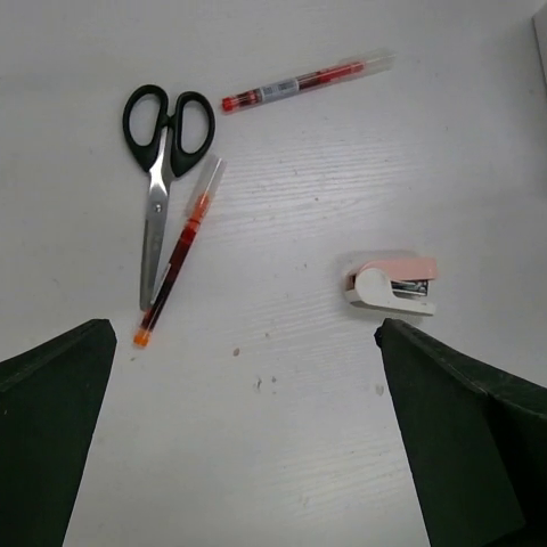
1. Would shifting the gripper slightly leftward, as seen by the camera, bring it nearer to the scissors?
yes
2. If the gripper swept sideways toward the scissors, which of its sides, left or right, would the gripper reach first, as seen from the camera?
right
